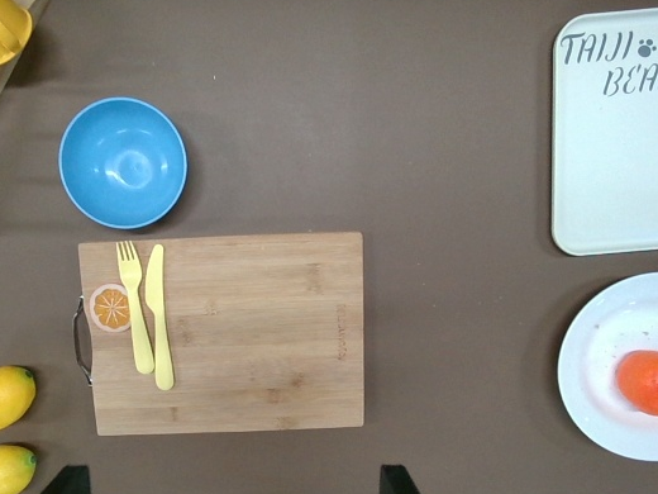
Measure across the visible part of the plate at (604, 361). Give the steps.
Physical size ≈ 21.0 cm
Edges: (612, 284), (612, 452)
Size in pixels = 452 - 284 = 168 px
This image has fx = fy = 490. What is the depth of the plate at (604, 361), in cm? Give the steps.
Distance = focal length × physical size / size in pixels = 490 × 21.0 / 168 = 61.2 cm
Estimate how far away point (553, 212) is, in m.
0.57
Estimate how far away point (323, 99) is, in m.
0.56
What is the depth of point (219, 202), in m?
0.57
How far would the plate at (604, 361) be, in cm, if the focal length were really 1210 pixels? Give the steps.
Distance = focal length × physical size / size in pixels = 1210 × 21.0 / 168 = 151.2 cm
